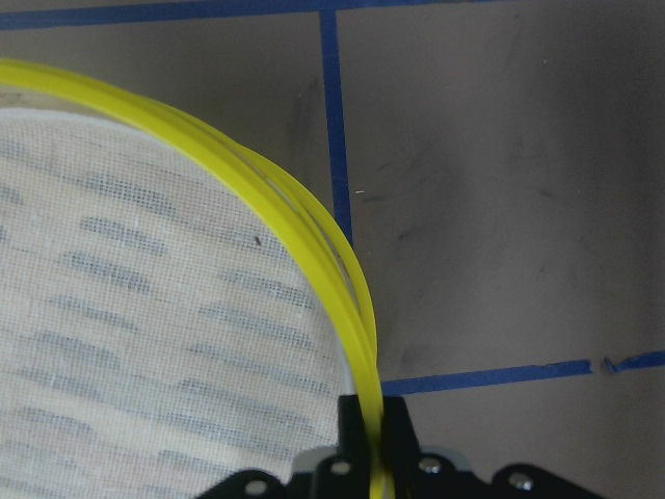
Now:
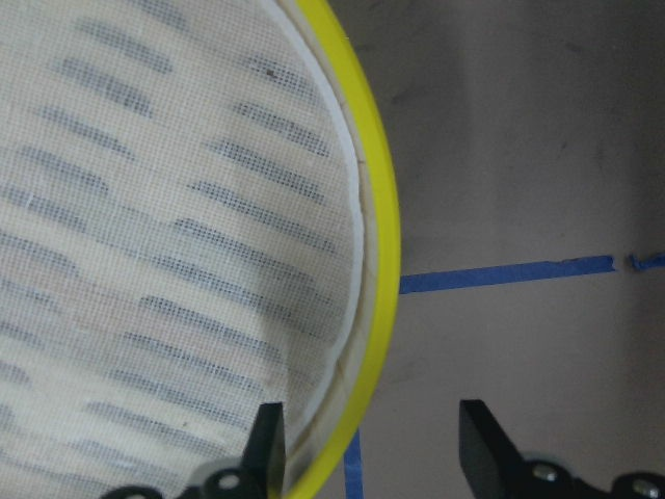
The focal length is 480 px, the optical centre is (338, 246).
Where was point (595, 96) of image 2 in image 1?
[565, 230]
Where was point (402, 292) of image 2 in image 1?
[409, 392]
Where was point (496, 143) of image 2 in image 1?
[484, 269]
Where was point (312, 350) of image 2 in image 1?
hidden
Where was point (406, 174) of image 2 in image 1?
[411, 295]
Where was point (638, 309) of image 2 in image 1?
[615, 405]
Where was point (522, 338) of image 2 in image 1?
[514, 431]
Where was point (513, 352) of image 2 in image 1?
[507, 444]
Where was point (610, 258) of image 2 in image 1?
[587, 362]
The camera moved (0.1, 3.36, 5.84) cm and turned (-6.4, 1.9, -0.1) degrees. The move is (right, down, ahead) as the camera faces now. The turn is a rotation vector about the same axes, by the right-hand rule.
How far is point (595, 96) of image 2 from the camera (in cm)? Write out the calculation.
In image 1: (565, 230)
Lens distortion: small
Without the rotation = (565, 230) rotated by (6.4, -1.9, 0.1) degrees = (548, 177)
Disparity in y = 177 − 96 = 81 px
Pixels from centre = 177 − 246 = -69 px
Depth = (focal length × move down − pixels from centre × move ahead) ÷ disparity = (480 × 3.36 − (-69) × 5.84) ÷ 81 = (1612.8 − (-402.96)) ÷ 81 = 2015.76 ÷ 81 = 24.9 cm
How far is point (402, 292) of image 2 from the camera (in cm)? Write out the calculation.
In image 1: (409, 392)
Lens distortion: small
Without the rotation = (409, 392) rotated by (6.4, -1.9, 0.1) degrees = (391, 335)
Disparity in y = 335 − 292 = 43 px
Pixels from centre = 335 − 246 = 89 px
Depth = (focal length × move down − pixels from centre × move ahead) ÷ disparity = (480 × 3.36 − 89 × 5.84) ÷ 43 = (1612.8 − 519.76) ÷ 43 = 1093.04 ÷ 43 = 25.4 cm
